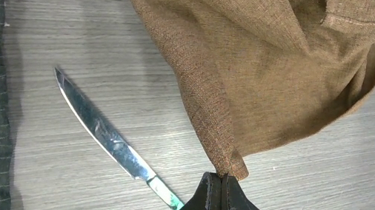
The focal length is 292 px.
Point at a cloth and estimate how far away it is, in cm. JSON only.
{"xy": [285, 61], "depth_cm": 26.9}
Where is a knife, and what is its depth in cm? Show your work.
Position in the image: (115, 142)
Edges: (104, 150), (121, 135)
Apparent size = sqrt((121 - 104)**2 + (150 - 135)**2) = 23 px
Physical size ~ 1.9 cm
Depth = focal length * physical size / apparent size = 292 * 1.9 / 23 = 24.1 cm
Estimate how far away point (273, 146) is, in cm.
29.9
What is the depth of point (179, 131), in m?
0.28
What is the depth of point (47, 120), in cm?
23.4
